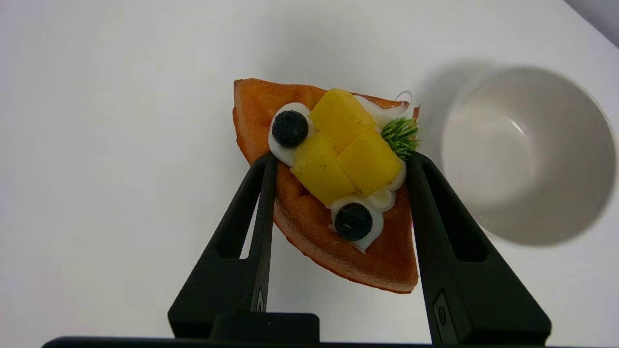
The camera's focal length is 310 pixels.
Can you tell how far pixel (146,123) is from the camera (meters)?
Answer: 0.273
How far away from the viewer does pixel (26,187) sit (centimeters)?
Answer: 25.8
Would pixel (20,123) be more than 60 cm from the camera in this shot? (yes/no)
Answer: No.
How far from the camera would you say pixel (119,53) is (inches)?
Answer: 10.9
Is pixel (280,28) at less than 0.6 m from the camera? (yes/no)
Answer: Yes.
